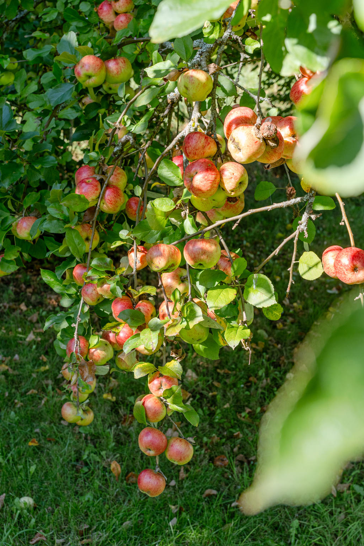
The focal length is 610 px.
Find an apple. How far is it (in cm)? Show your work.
Position in the image: (287, 135)
Edges: (286, 116), (289, 159)
Apparent size = √((289 − 286)² + (159 − 116)²) = 43 px
Actual size ≈ 7.1 cm
Depth = focal length × actual size / apparent size = 610 × 7.1 / 43 = 100.7 cm
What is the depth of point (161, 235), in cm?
105.1
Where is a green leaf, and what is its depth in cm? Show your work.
Position in the image: (259, 291)
Edges: (250, 274), (268, 306)
Apparent size = √((268 − 250)² + (306 − 274)²) = 37 px
Actual size ≈ 5.9 cm
Depth = focal length × actual size / apparent size = 610 × 5.9 / 37 = 97.3 cm
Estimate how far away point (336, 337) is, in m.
0.422
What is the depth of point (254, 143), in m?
0.936
